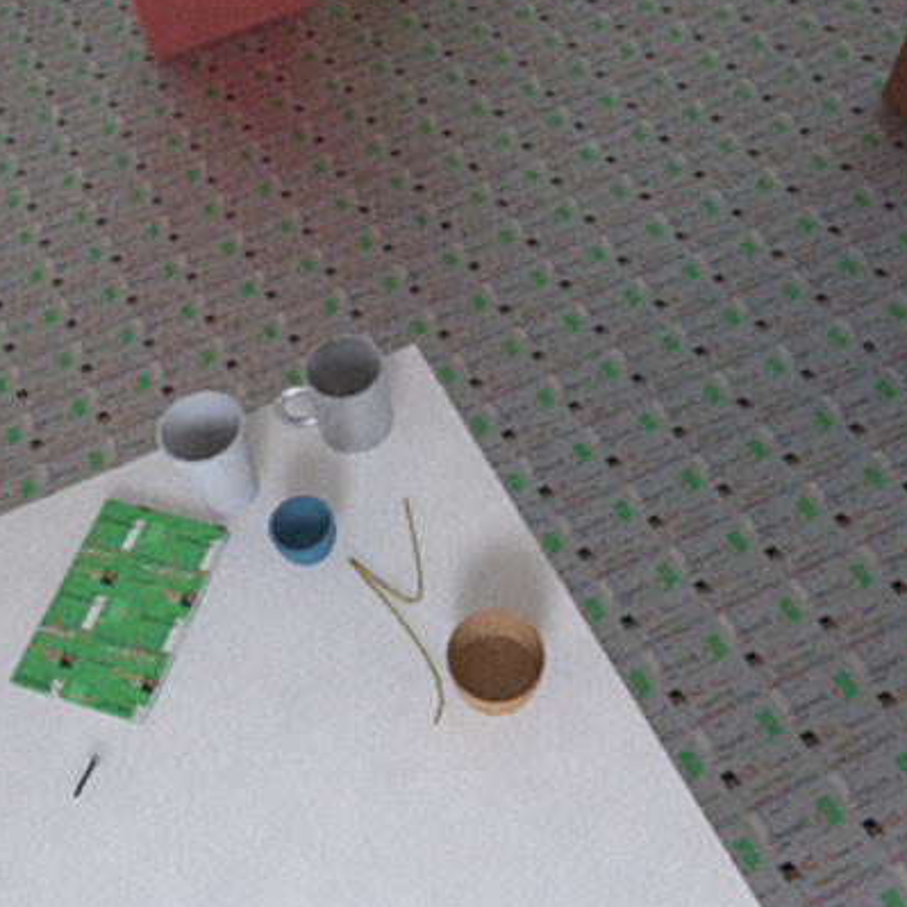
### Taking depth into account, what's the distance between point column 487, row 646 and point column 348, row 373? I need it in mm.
320

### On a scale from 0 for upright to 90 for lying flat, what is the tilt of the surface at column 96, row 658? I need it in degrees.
90

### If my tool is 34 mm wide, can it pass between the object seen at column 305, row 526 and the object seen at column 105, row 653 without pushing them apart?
Yes.

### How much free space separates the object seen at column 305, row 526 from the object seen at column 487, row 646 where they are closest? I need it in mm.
146

